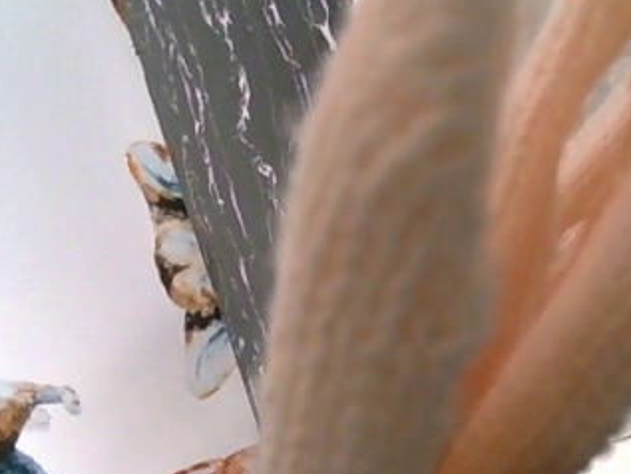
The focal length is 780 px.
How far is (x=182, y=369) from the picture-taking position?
0.90 metres

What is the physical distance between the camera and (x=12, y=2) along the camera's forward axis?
878 mm

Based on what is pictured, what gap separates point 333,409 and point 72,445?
33.18 inches

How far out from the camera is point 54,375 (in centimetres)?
84.1

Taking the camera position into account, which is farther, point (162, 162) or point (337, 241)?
point (162, 162)

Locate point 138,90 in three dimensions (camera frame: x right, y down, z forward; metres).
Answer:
(-0.194, -0.161, 0.920)

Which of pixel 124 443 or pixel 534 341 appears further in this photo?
pixel 124 443

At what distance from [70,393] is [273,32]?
47.2cm

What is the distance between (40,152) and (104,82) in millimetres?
105

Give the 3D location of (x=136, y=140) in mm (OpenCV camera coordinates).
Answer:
(-195, -105, 910)

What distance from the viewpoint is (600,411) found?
6.1cm

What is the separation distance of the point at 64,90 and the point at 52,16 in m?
0.08

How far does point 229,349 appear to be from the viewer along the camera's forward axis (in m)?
0.91

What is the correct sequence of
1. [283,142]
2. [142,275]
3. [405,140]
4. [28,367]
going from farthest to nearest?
[142,275] > [28,367] > [283,142] > [405,140]

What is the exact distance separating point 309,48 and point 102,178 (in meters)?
0.43

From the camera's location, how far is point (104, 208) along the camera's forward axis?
0.89 meters

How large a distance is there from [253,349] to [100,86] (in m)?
0.34

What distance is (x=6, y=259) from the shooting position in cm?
84.0

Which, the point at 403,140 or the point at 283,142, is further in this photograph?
the point at 283,142

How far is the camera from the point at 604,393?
0.06m

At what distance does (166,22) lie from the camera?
0.76 meters

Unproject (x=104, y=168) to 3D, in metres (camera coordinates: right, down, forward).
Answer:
(-0.226, -0.072, 0.892)

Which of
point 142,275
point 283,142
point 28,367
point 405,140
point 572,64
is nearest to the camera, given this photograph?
point 405,140
